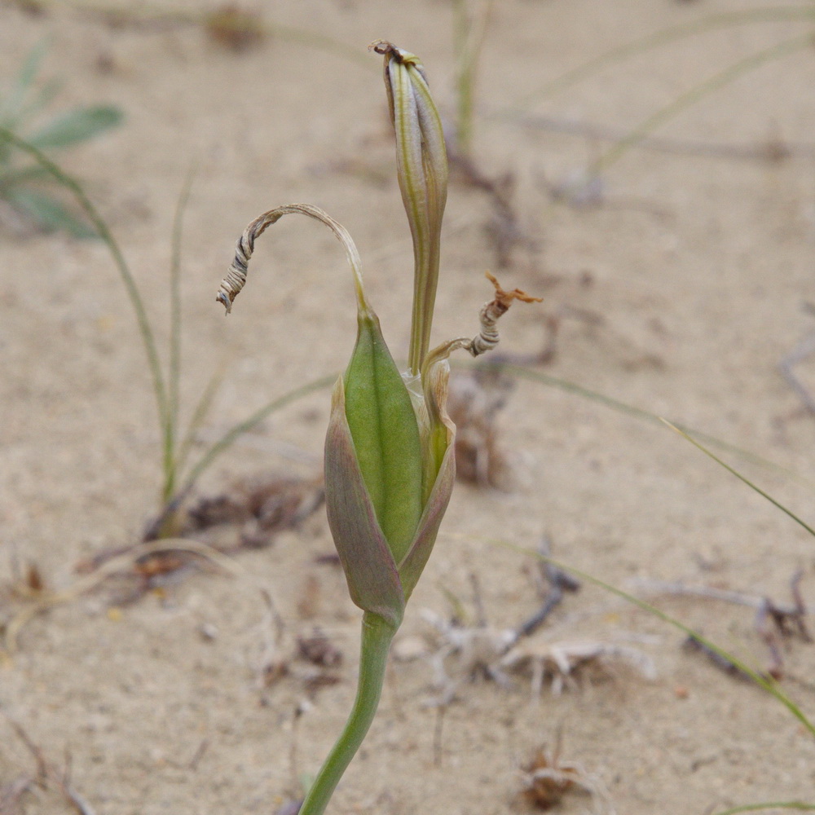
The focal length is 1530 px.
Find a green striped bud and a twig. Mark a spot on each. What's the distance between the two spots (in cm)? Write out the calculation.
Green striped bud: at (372, 388), depth ≈ 22.4 cm
Twig: at (553, 594), depth ≈ 34.5 cm
Difference in the image plane ≈ 5.9 cm
Depth difference = 34.5 − 22.4 = 12.1 cm
Total distance = √(difference in the image plane² + depth difference²) = √(5.9² + 12.1²) = 13.5 cm
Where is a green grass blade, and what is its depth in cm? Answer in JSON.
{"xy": [174, 345], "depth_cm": 34.9}
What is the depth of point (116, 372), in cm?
43.0
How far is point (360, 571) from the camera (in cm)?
22.8
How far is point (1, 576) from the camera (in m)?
0.353
